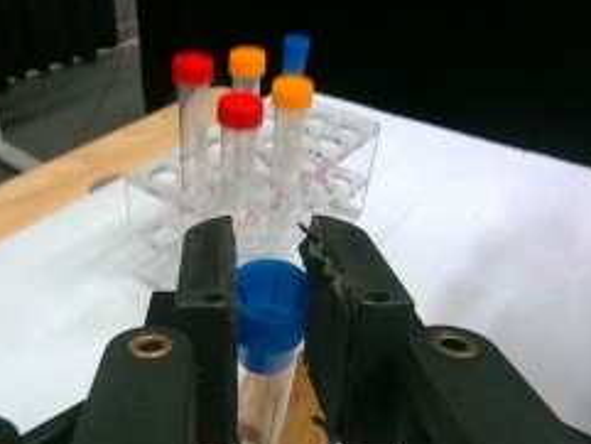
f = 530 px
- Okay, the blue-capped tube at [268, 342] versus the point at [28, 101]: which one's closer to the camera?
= blue-capped tube at [268, 342]
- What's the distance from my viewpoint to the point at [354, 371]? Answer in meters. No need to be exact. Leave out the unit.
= 0.08
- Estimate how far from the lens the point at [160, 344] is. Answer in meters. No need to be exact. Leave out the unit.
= 0.07
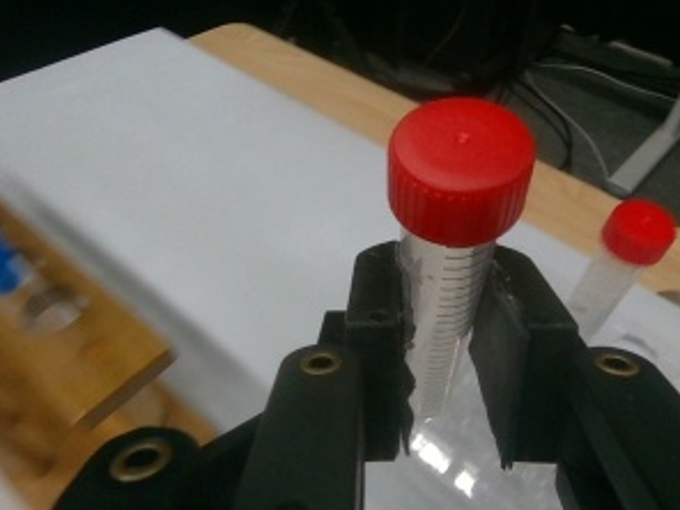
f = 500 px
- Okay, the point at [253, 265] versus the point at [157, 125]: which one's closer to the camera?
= point at [253, 265]
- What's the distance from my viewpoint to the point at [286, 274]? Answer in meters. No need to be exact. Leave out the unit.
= 0.31
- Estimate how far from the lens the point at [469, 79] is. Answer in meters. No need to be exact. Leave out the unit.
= 1.55
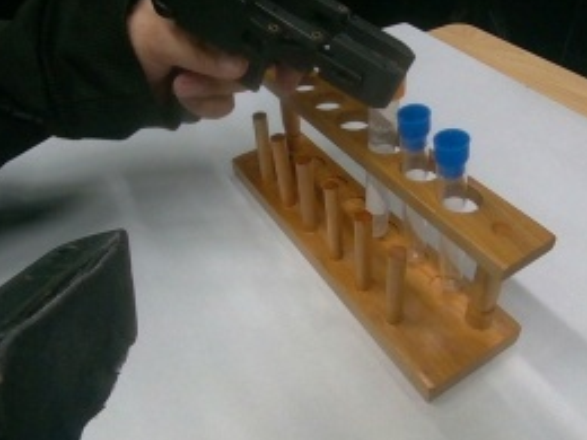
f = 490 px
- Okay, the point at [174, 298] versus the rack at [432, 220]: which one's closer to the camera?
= rack at [432, 220]
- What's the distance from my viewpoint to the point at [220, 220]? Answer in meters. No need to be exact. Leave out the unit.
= 0.37
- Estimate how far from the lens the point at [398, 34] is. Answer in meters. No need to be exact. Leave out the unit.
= 0.59
